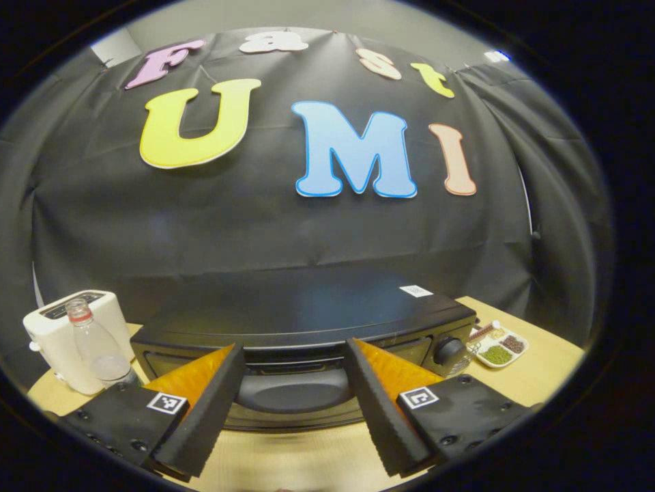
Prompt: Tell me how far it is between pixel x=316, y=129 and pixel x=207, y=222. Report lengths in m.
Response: About 0.374 metres, straight-line.

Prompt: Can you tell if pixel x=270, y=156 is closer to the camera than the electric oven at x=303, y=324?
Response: no

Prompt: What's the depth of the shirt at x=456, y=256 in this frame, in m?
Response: I can't see the shirt here.

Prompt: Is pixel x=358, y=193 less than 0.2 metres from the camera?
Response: no

